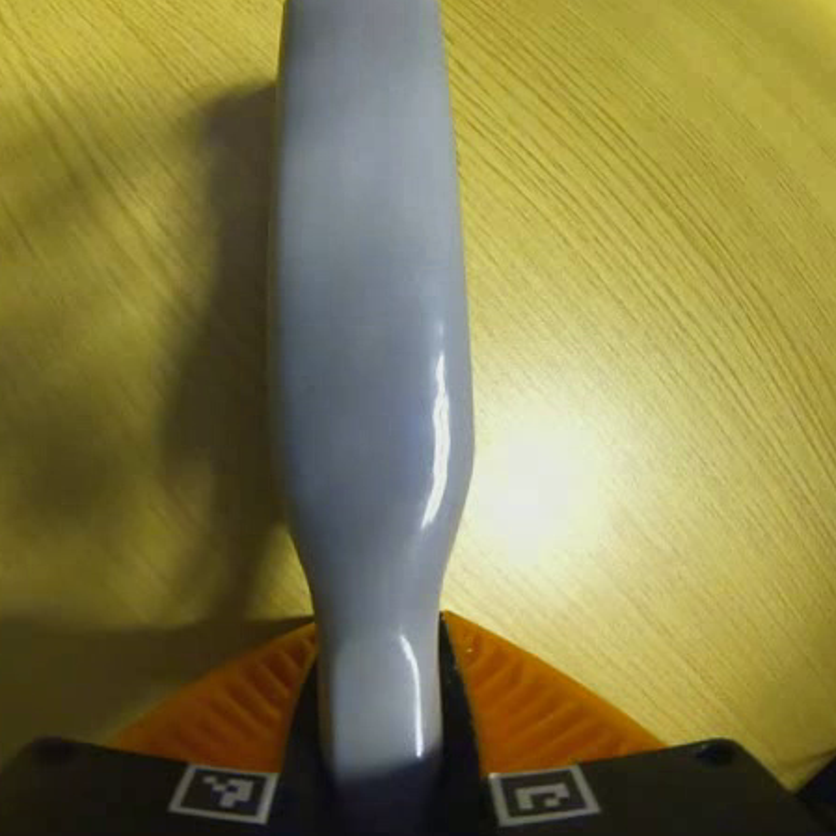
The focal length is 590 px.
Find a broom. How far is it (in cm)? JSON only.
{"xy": [367, 304], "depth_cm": 9.5}
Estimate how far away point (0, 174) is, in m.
0.132
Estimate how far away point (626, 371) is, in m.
0.156
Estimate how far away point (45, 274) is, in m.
0.131
